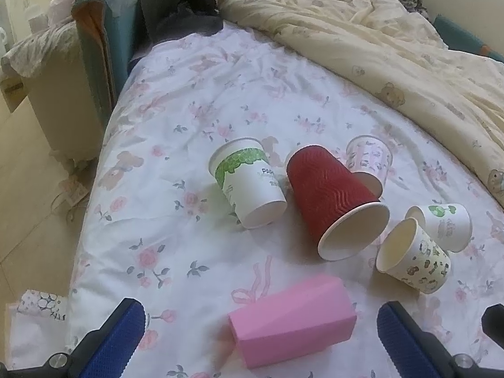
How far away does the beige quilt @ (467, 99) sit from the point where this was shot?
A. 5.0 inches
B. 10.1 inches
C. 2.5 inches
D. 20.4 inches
D.
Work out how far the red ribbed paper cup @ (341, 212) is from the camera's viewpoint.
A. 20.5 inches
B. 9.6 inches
B.
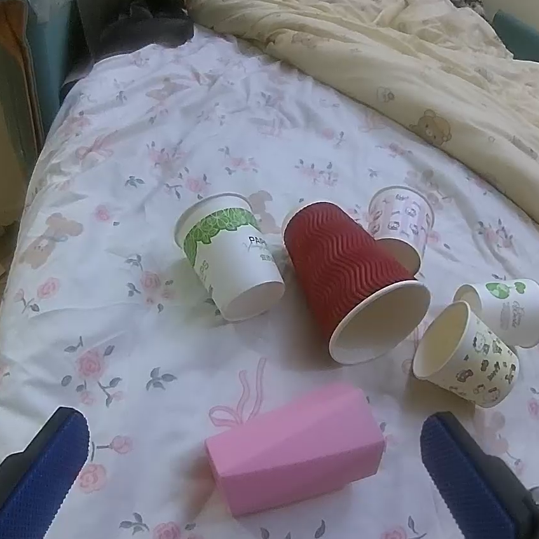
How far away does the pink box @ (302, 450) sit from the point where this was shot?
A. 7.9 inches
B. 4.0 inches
A.
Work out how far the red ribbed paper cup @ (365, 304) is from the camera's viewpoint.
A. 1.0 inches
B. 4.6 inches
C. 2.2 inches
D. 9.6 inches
D.
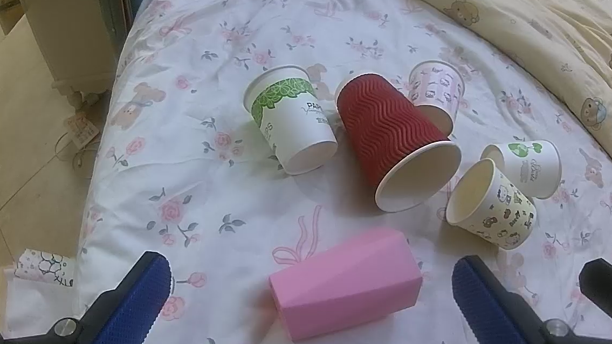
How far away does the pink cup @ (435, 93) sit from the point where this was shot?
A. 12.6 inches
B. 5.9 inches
A.
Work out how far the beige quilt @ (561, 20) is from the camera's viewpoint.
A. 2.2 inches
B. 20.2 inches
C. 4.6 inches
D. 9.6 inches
B.
